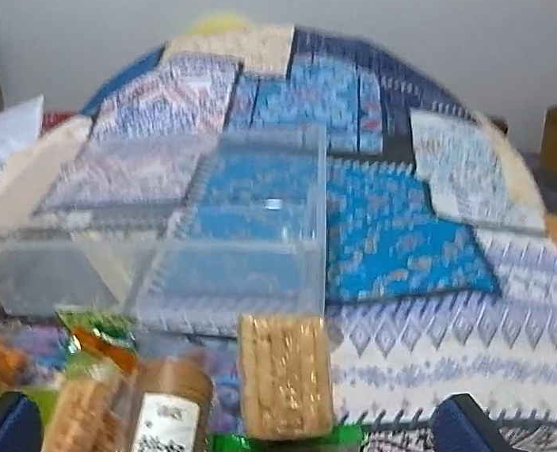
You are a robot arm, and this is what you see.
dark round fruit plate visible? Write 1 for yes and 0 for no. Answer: 0
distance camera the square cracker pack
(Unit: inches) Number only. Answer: 7.8
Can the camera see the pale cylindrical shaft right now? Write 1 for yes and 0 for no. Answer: 0
